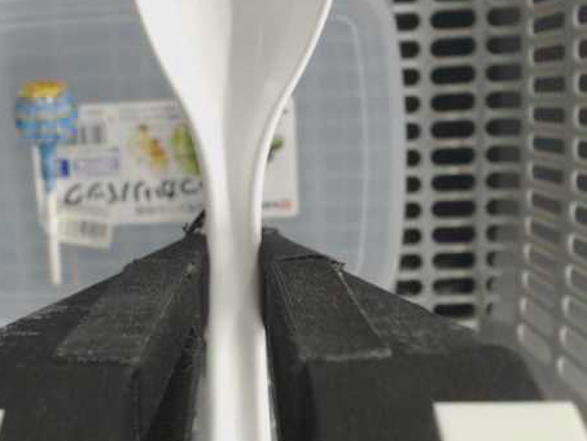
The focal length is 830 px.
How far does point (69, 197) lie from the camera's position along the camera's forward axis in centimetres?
35.6

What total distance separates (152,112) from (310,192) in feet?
0.254

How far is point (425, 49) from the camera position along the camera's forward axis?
17.21 inches

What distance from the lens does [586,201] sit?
38.4cm

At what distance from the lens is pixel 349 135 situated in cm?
36.3

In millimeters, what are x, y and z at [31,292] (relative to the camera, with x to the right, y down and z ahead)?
(-116, 32, 359)

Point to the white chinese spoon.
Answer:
[232,16]

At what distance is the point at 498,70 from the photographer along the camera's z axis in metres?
0.446

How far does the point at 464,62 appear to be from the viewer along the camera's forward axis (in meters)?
0.440

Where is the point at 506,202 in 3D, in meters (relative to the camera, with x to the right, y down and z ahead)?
(0.115, -0.010, 0.455)

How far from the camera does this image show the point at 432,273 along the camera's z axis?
0.457 metres

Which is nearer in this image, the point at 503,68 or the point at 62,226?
the point at 62,226

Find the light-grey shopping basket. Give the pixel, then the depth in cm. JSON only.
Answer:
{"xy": [575, 170], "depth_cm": 38.9}

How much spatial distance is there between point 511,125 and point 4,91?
25.9cm

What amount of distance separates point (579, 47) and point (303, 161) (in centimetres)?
15.8

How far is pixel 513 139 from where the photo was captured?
44.2cm

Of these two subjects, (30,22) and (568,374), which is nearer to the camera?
(30,22)

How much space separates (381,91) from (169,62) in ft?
0.677
